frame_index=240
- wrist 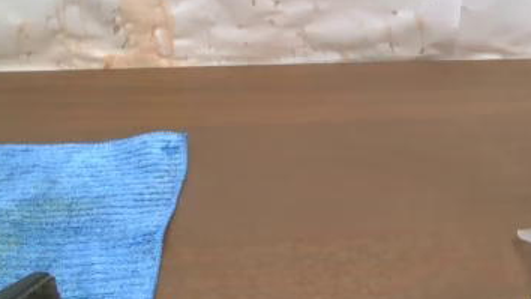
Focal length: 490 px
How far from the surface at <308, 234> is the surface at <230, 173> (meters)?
0.098 meters
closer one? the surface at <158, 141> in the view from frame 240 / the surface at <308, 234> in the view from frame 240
the surface at <308, 234> in the view from frame 240
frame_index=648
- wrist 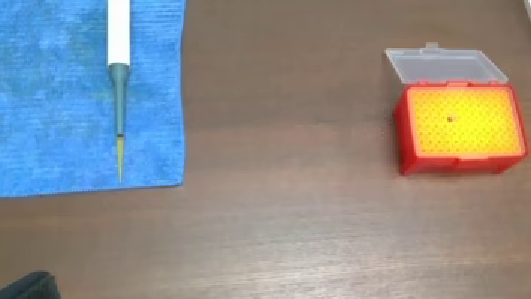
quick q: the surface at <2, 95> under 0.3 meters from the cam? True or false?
false
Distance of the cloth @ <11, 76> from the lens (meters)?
0.560 meters
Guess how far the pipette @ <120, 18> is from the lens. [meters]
0.563 meters
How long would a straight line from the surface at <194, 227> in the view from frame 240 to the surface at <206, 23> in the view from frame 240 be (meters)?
0.314 meters
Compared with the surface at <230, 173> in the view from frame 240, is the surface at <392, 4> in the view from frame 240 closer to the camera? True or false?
false
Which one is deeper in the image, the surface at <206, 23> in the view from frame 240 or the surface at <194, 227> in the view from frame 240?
the surface at <206, 23> in the view from frame 240
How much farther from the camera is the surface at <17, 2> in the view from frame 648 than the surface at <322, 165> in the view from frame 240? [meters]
0.166 meters
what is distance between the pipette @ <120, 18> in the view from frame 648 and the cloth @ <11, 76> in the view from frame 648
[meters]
0.139 meters
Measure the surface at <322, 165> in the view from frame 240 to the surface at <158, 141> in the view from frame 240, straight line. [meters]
0.149 meters
